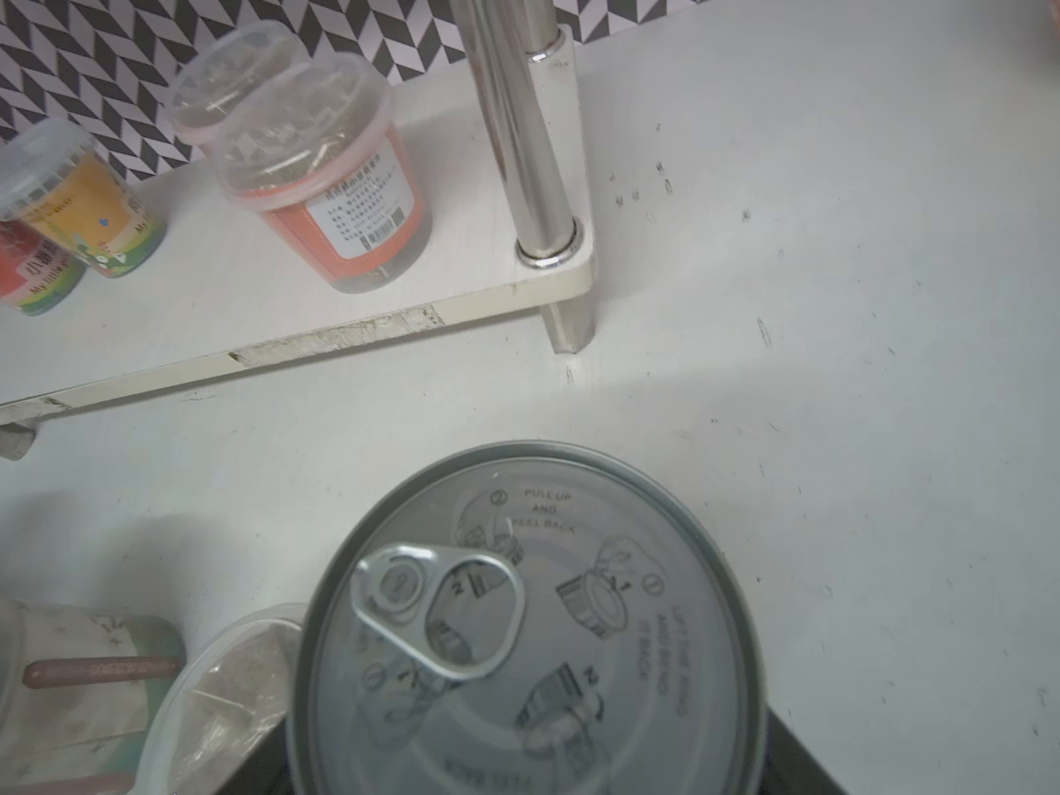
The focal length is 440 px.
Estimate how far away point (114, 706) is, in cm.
19.0
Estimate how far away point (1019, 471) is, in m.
0.17
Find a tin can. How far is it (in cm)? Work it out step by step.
Position in the image: (530, 650)
Edges: (307, 618), (749, 618)
Size in pixels = 749 − 307 = 442 px
Real size ≈ 7.5 cm
Depth = focal length × real size ÷ size in pixels = 440 × 7.5 ÷ 442 = 7.5 cm
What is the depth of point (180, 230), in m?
0.30
